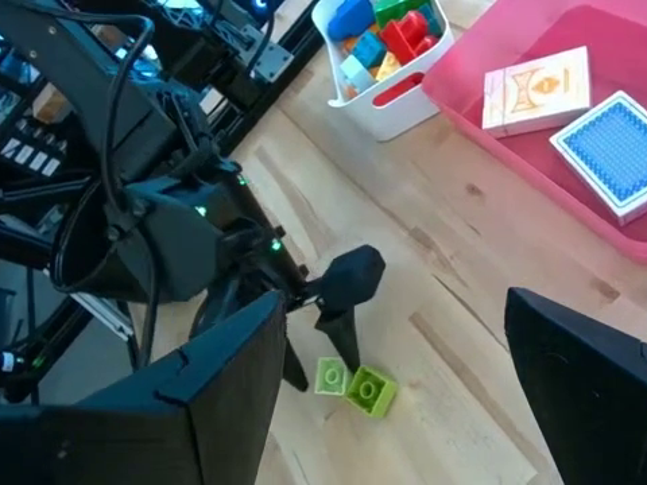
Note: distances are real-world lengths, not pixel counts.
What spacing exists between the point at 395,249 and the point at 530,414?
18.9cm

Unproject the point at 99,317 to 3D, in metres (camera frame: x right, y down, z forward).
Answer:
(-0.325, 0.109, 0.671)

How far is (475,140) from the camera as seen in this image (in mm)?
419

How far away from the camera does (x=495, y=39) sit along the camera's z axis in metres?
0.402

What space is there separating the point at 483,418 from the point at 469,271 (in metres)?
0.120

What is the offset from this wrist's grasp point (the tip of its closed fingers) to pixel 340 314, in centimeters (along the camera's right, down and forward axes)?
(-0.6, 3.9, 24.1)

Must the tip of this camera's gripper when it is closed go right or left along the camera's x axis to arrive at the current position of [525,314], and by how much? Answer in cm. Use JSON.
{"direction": "right", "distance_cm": 2.3}

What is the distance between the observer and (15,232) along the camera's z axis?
0.617 m

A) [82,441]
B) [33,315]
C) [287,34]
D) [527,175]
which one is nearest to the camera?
[82,441]

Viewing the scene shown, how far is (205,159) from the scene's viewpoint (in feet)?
1.062

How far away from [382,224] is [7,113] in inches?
65.48

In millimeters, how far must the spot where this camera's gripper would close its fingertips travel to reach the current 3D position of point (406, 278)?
310

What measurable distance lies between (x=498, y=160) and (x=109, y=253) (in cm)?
40.9

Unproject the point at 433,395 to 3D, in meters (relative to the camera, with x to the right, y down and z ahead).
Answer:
(0.091, 0.126, 0.355)

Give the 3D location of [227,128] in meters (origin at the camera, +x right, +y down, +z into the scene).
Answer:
(-0.145, -0.174, 0.687)

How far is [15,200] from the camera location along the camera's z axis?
59.0cm

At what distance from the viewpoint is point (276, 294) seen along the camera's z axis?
10.5 centimetres

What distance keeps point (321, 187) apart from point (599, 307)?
32.5 cm

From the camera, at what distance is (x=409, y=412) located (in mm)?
362

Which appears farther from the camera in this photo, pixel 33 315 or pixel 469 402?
pixel 33 315

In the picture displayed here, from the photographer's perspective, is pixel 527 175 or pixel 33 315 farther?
pixel 33 315

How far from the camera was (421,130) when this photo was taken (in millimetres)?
470

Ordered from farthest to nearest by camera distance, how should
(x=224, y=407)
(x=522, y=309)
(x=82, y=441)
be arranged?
1. (x=522, y=309)
2. (x=224, y=407)
3. (x=82, y=441)

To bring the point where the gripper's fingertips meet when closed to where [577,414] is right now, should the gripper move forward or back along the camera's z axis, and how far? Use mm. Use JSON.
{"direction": "back", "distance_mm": 34}

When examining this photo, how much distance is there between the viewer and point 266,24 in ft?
2.372

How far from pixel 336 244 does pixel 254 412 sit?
40.0 centimetres

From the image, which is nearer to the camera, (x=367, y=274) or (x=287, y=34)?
(x=367, y=274)
